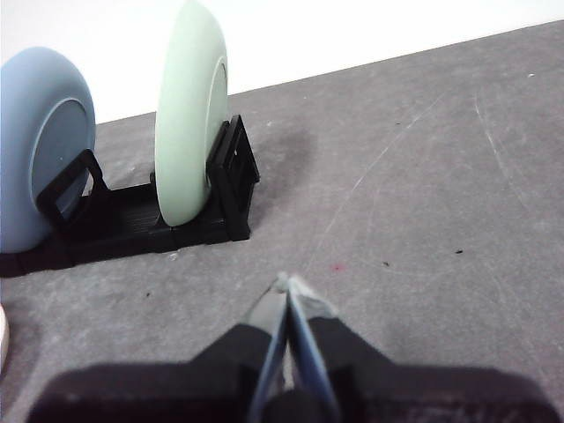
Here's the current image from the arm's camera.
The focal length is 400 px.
### Find the distance between the spot at pixel <70, 183> and the camera.
Maybe 0.407 m.

### Estimate the depth separation of the spot at pixel <81, 256> relative to the spot at pixel <313, 407>.
Roughly 0.303 m farther from the camera.

### Which is the closer of the two, the spot at pixel <144, 271> or the spot at pixel <444, 300>?
The spot at pixel <444, 300> is closer.

### Say whether the spot at pixel <395, 323> is located less than 0.2 m from the camera that shot this. Answer yes or no.
no

